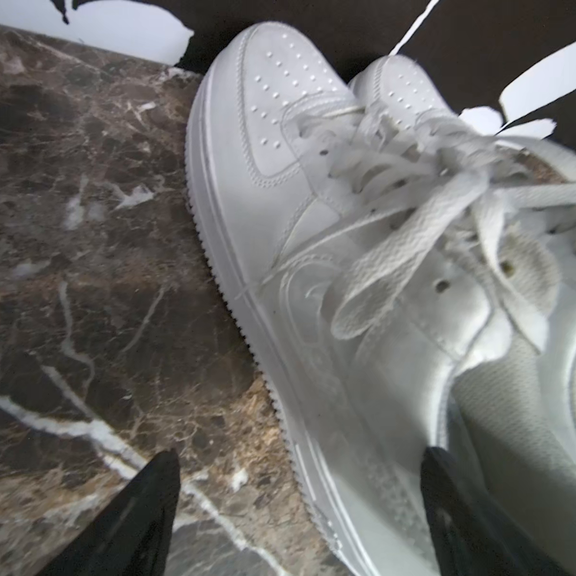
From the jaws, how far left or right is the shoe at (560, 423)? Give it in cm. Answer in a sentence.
The lateral shift required before the jaws line up with the shoe at (560, 423) is 9.4 centimetres right.
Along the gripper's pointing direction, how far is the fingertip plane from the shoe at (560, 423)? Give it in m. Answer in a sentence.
The gripper's remaining advance to be level with the shoe at (560, 423) is 0.018 metres.
